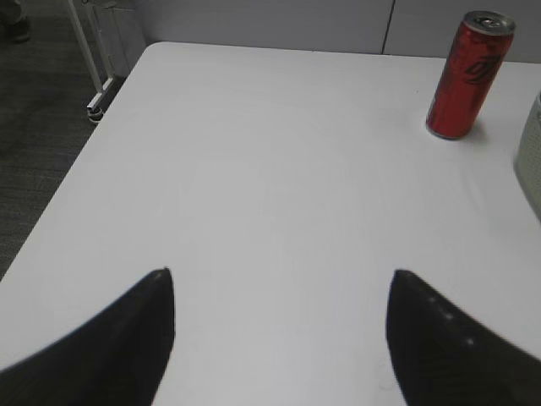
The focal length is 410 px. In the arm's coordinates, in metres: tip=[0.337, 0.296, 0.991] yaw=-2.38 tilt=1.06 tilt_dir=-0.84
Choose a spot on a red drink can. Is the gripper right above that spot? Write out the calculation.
Red drink can: pixel (483, 37)
Where the gripper would land: below the picture
Gap right in the picture ≈ 0.219 m
Gap up in the picture ≈ 0.348 m
Picture right, in the arm's axes = (cos(yaw), sin(yaw)) = (cos(-2.38), sin(-2.38)) = (-0.724, -0.690)
Picture up, in the arm's axes = (-sin(yaw), cos(yaw)) = (0.690, -0.724)
Move = gap right × picture right + gap up × picture up = 0.219 × (-0.724, -0.690) + 0.348 × (0.690, -0.724) = (0.082, -0.403) m
Goal = tip + move = (0.337, 0.296) + (0.082, -0.403) = (0.419, -0.107) m
Length of the move = √(0.082² + (-0.403)²) = 0.411 m
Lined up (within 0.02 m)? 0.411 ≥ 0.02, so no
